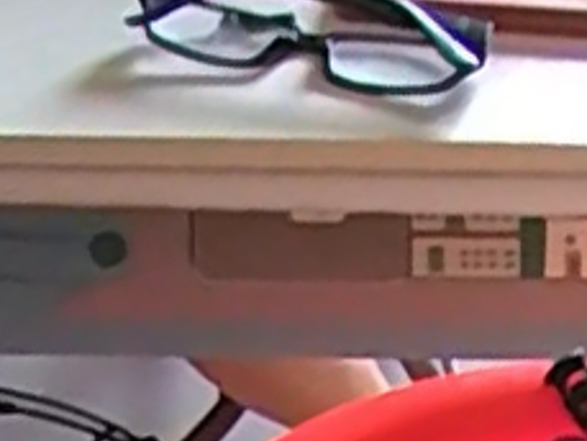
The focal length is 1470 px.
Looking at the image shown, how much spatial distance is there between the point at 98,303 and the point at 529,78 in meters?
0.210

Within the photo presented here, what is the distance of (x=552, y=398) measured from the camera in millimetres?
386

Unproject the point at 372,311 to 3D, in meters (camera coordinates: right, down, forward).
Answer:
(0.034, 0.039, 0.631)

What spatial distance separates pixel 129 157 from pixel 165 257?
108 mm

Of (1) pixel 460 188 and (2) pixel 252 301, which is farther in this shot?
(2) pixel 252 301

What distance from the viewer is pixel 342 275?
2.043ft

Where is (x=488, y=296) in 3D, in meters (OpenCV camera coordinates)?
(0.084, 0.033, 0.631)

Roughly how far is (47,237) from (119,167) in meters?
0.115

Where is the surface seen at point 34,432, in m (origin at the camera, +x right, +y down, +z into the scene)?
(-0.175, 0.143, 0.993)

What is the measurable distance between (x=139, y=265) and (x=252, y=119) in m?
0.120

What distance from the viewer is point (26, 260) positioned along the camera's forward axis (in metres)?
0.624

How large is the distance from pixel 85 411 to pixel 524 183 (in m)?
0.527

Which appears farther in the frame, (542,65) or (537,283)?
(537,283)

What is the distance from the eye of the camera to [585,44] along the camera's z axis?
1.826ft

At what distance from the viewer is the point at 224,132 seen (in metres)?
0.524

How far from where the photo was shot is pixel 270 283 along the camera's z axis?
0.622 meters

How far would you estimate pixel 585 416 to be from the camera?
0.383 m

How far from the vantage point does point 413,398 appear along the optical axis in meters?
0.380

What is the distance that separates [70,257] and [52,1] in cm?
14.8

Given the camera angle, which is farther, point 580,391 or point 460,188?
point 460,188

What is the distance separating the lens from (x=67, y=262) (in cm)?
63.5

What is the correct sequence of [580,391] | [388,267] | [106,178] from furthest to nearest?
[388,267] → [106,178] → [580,391]

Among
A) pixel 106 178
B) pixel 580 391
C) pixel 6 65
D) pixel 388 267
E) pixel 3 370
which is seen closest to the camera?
pixel 580 391
